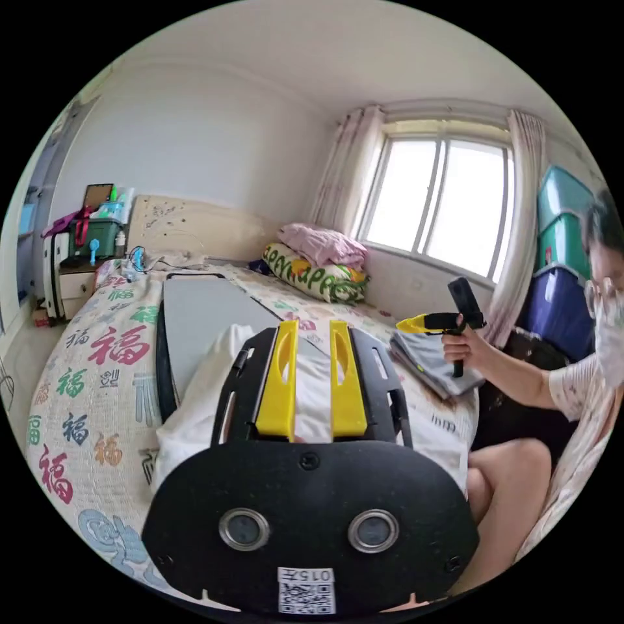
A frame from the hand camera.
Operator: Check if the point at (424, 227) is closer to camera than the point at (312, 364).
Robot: no
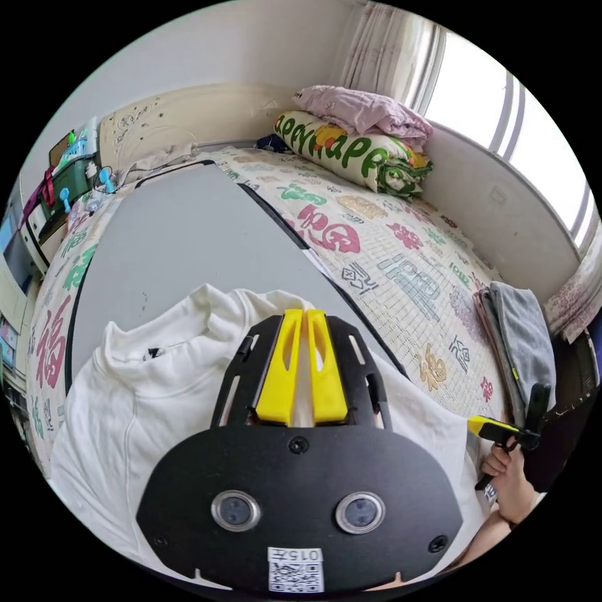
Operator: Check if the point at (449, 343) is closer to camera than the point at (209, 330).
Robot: no
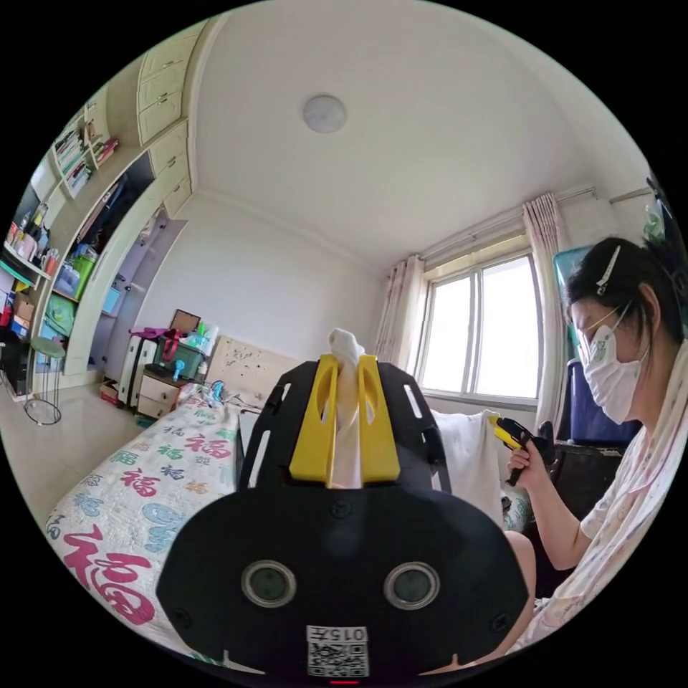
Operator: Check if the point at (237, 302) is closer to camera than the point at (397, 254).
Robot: yes
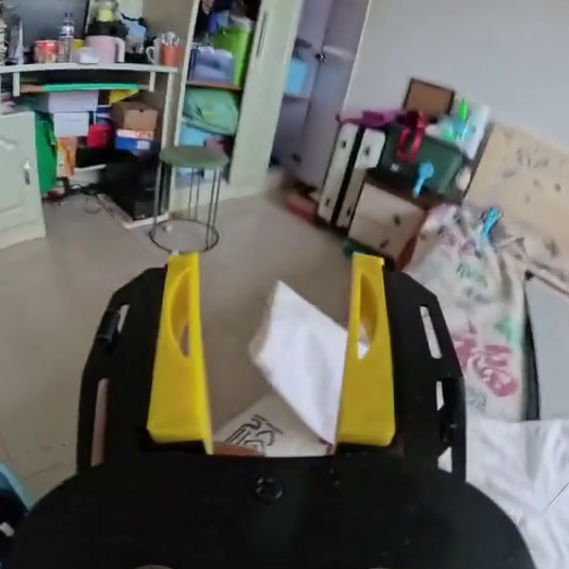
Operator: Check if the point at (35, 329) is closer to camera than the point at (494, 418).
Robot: no
